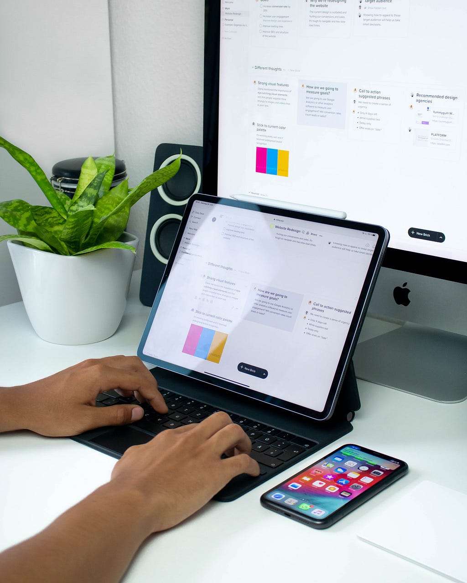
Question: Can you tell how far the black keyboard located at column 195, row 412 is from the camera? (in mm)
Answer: Around 1125 mm.

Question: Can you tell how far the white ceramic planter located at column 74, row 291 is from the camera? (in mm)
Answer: Around 1293 mm.

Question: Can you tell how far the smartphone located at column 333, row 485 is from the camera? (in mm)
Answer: Around 975 mm.

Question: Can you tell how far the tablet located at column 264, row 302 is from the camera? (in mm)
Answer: Around 1155 mm.

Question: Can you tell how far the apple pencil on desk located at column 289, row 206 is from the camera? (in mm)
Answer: Around 1173 mm.

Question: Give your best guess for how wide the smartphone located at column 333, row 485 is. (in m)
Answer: Around 0.062 m.

